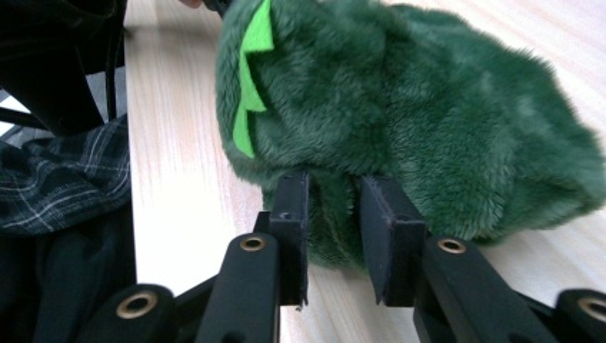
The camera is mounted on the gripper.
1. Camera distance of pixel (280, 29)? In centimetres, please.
10.4 cm.
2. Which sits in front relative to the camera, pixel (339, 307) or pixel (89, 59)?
Pixel (339, 307).
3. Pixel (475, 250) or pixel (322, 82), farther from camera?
Pixel (322, 82).
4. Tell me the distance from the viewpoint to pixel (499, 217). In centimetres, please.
11.2 cm.
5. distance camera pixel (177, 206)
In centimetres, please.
18.0 cm.
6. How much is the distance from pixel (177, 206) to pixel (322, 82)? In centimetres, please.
11.8 cm.
